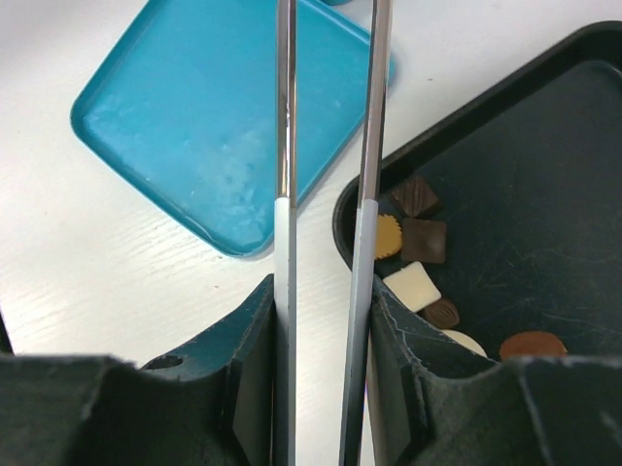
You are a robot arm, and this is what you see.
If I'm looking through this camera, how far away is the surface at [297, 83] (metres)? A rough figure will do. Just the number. 0.30
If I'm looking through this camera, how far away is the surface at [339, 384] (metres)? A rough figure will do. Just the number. 0.28
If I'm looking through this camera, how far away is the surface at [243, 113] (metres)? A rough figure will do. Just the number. 0.31
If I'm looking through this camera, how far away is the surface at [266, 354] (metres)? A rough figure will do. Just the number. 0.09
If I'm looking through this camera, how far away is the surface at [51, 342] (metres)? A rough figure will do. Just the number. 0.31
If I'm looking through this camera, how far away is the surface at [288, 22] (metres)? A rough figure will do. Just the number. 0.11
